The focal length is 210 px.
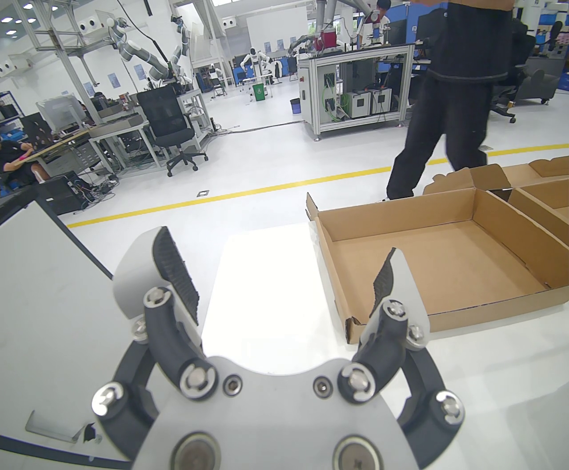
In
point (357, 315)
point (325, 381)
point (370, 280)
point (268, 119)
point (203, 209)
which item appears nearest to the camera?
point (325, 381)

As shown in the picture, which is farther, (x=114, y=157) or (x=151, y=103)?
(x=114, y=157)

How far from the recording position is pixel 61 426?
1.192 ft

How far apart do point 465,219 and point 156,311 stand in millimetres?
541

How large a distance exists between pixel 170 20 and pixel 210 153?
2.822 meters

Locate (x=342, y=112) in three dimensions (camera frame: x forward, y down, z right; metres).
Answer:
(2.928, -1.751, 0.913)

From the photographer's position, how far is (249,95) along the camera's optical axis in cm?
601.6

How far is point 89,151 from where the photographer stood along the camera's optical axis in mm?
3194

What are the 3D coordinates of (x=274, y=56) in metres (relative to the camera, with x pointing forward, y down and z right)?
(5.537, -4.872, -0.079)

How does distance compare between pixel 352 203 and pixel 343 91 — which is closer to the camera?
pixel 352 203

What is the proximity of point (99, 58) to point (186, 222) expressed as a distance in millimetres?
3977

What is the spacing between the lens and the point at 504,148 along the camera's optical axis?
205.9cm

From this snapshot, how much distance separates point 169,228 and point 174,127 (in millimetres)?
1744

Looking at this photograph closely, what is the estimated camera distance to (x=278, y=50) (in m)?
5.309

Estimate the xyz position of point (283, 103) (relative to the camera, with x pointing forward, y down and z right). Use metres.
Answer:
(4.815, -3.077, 0.149)

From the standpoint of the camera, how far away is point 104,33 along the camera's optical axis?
3.015m

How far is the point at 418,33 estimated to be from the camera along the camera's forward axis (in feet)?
8.035

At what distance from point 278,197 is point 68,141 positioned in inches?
116.53

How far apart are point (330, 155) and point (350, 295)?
8.186 feet

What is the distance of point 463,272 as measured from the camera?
326 millimetres

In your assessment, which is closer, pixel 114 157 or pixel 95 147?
pixel 95 147

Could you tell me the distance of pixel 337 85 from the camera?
293.6 centimetres

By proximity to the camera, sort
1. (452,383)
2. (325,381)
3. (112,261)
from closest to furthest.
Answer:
(325,381)
(452,383)
(112,261)
